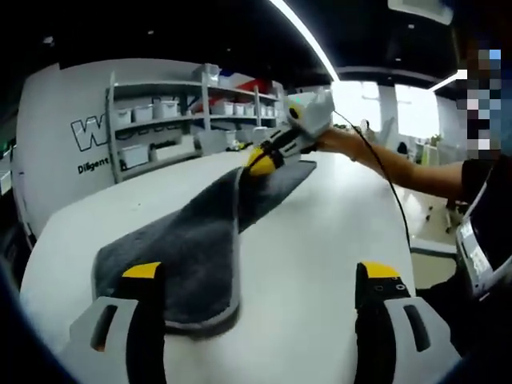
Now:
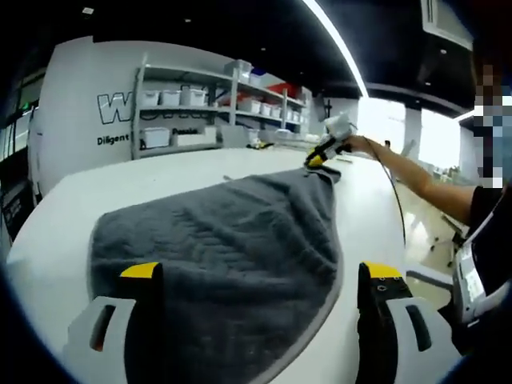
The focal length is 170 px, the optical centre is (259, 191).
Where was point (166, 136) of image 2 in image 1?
[145, 152]
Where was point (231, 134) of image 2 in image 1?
[209, 140]
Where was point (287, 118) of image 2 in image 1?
[262, 114]
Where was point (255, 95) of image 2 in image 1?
[227, 97]
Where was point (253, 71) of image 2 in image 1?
[221, 73]
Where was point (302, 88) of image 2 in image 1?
[273, 82]
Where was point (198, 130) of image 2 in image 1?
[175, 140]
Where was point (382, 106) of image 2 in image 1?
[355, 87]
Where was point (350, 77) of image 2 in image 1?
[319, 64]
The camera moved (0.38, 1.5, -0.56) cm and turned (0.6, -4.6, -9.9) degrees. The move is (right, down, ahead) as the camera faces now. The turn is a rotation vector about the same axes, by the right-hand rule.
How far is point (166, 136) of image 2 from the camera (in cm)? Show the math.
Same point in image 1: (145, 152)
Lens distortion: too large to triangulate
Depth ~ 206.5 cm
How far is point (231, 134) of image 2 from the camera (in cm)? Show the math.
Same point in image 1: (209, 140)
Lens distortion: small
Corrected for the turn = (209, 140) rotated by (-0.6, 4.6, 9.9) degrees = (233, 136)
Parallax in x = 233 - 231 = 2 px, too small to triangulate
Depth ~ 237.3 cm
